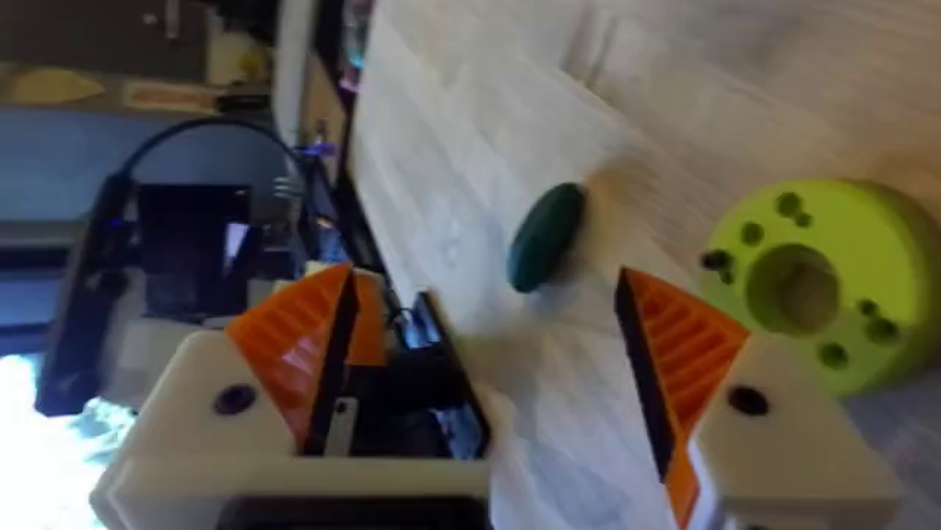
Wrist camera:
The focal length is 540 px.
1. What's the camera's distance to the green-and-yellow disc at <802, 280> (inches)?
8.7 in
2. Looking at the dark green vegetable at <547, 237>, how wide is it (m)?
0.037 m
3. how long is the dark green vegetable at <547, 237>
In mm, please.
87 mm
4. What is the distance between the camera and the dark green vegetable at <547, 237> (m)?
0.354 m
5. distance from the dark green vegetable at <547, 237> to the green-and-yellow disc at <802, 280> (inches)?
6.3 in
